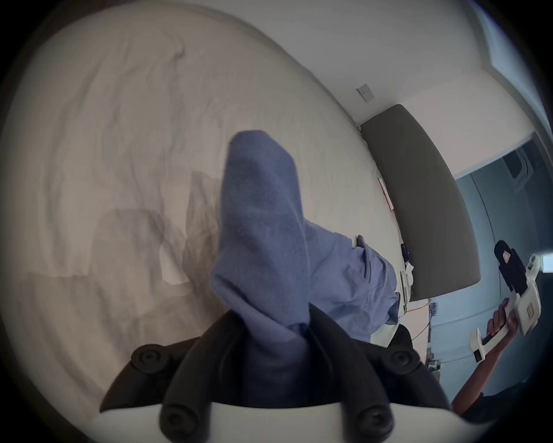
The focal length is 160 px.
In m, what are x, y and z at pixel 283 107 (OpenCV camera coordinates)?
(0.013, -0.228, 0.276)

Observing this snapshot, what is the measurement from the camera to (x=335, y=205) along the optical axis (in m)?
0.276

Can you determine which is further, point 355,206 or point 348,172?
point 348,172

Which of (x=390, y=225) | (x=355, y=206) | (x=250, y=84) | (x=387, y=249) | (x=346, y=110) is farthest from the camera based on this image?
(x=346, y=110)

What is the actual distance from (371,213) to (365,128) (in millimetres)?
1209

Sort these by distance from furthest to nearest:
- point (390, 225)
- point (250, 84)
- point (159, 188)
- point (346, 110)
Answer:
point (346, 110) > point (390, 225) > point (250, 84) > point (159, 188)

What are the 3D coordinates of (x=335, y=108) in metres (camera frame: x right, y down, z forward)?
(0.338, -0.654, 0.754)

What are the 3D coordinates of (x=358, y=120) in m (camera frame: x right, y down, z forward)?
(0.753, -0.942, 1.205)

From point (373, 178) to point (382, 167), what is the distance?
0.481 meters

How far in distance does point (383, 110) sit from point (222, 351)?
1.773 metres

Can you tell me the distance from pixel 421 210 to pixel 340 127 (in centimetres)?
74.2

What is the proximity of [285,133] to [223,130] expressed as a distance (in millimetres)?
121

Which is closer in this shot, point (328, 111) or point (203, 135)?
point (203, 135)

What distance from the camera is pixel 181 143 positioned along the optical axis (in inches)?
4.67

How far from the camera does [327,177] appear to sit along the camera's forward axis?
0.293m

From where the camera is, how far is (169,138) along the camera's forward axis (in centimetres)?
11.1

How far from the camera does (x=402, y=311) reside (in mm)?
496

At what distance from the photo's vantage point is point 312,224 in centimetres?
19.7

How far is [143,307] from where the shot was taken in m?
0.071

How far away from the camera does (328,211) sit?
251 mm

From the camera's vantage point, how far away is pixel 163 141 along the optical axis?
10.7 cm

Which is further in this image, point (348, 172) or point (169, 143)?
point (348, 172)

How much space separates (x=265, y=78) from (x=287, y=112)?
124 millimetres
